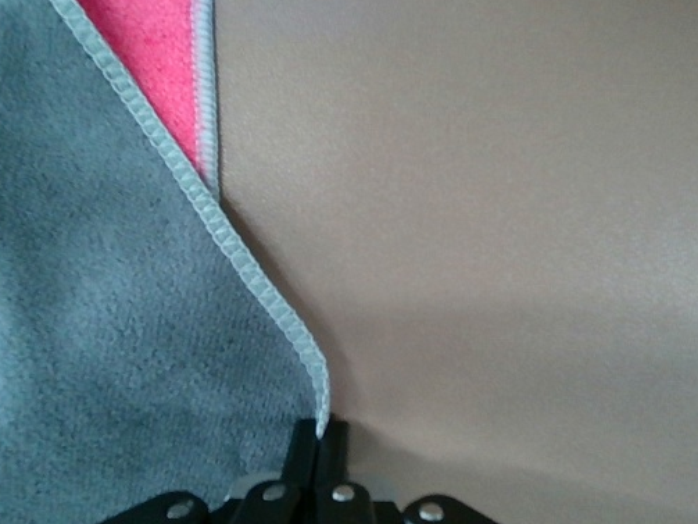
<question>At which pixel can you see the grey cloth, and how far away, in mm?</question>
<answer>x=65, y=341, 151 mm</answer>
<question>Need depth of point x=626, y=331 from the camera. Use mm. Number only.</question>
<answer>152</answer>
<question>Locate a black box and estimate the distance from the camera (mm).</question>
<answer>Black box not visible.</answer>
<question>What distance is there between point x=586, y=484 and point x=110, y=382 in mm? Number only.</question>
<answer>139</answer>
